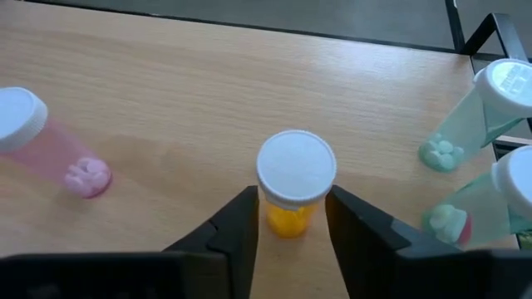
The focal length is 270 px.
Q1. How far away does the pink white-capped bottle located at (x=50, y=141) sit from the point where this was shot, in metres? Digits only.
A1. 0.110

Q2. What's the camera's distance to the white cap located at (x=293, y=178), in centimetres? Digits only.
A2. 8.3

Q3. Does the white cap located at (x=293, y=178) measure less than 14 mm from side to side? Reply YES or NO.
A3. NO

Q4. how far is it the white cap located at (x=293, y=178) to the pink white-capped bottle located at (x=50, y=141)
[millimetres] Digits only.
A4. 102

